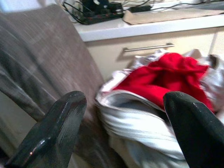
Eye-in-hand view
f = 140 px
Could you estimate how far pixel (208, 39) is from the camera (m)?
It's about 0.595 m away.
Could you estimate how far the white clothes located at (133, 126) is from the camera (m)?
It's about 0.218 m away.
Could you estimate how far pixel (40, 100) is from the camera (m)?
It's about 0.218 m away.
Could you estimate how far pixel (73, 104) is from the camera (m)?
It's about 0.078 m away.
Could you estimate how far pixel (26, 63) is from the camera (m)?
It's about 0.191 m away.
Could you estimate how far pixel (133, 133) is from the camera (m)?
It's about 0.216 m away.
